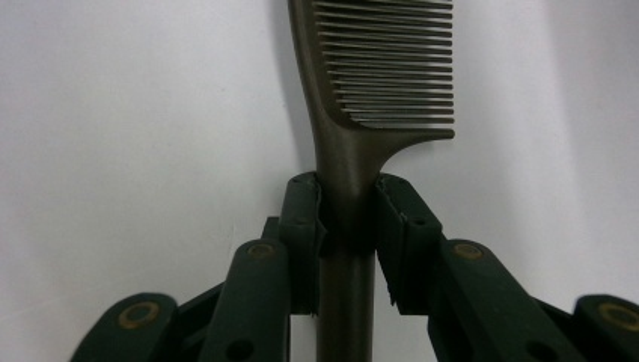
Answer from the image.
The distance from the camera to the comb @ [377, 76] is 85 millimeters.
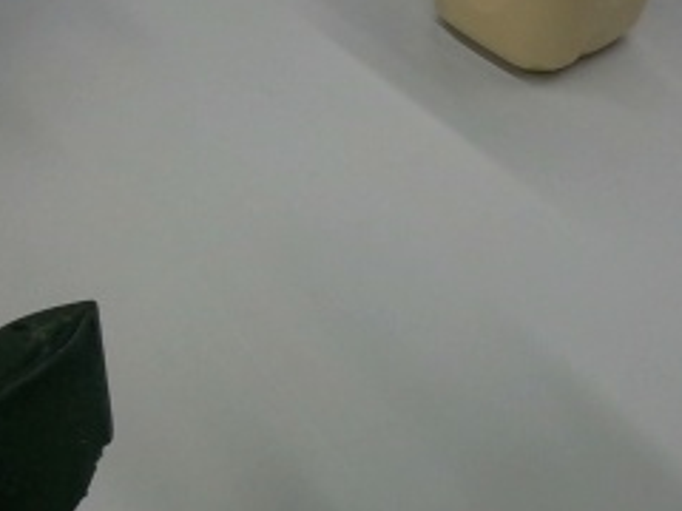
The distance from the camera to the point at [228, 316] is 209 millimeters.
